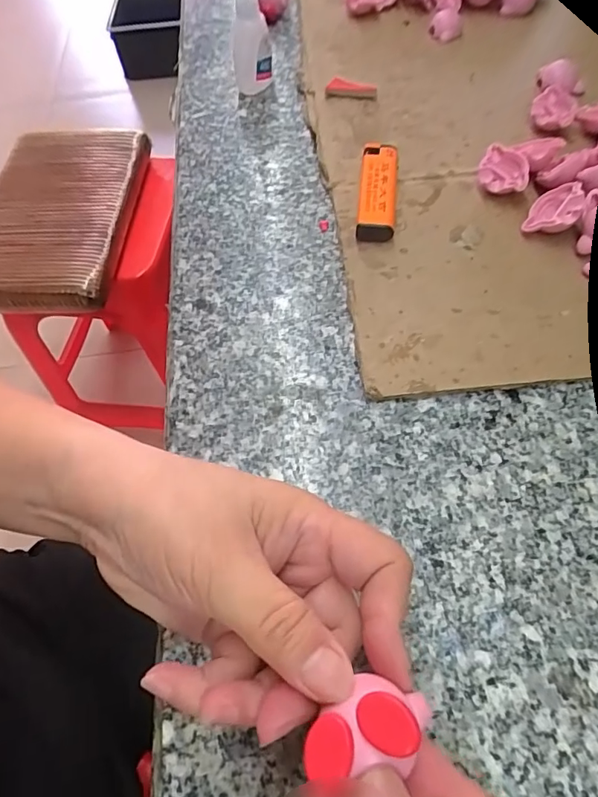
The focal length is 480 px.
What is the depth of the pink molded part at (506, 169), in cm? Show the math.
Endpoints: (477, 170), (529, 170)
Real span ≈ 3.4 cm
Apparent span = 529 − 477 = 52 px
Distance from the camera = focal length × real span ÷ apparent span = 480 × 3.4 ÷ 52 = 31.4 cm
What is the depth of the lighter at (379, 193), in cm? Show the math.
Endpoints: (381, 144), (374, 243)
Real span ≈ 6.4 cm
Apparent span = √((381 − 374)² + (243 − 144)²) = 99 px
Distance from the camera = focal length × real span ÷ apparent span = 480 × 6.4 ÷ 99 = 31.0 cm
